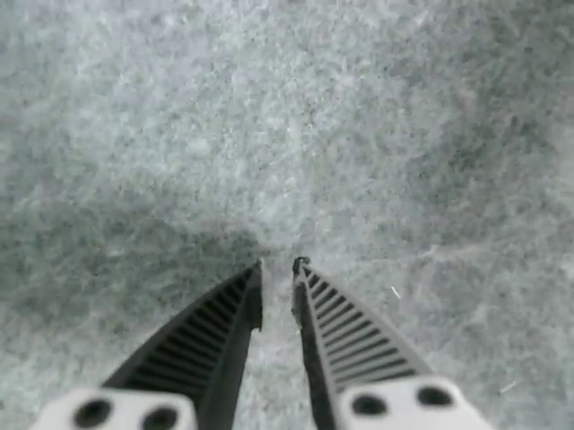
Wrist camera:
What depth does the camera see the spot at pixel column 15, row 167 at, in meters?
0.138 m
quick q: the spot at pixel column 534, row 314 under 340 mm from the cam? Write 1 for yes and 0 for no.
1
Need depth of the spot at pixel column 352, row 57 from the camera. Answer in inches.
5.5 in
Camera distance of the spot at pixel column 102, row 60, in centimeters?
13.8 cm
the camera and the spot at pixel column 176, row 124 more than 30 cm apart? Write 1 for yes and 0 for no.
0
